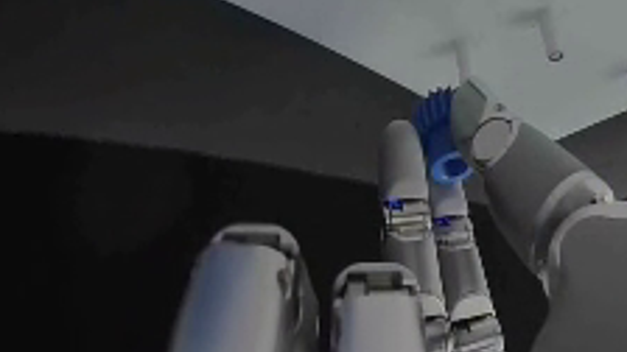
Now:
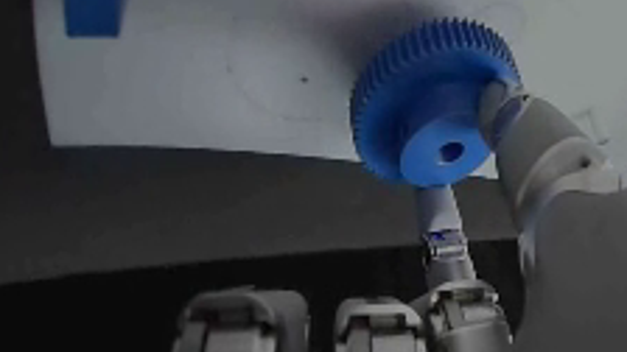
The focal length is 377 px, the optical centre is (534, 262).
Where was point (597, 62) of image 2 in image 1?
out of view
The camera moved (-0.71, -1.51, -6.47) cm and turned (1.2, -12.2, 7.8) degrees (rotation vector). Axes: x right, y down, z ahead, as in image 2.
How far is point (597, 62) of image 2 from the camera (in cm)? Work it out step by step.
Match in image 1: out of view, so can't triangulate
Estimated depth ≈ 17.8 cm
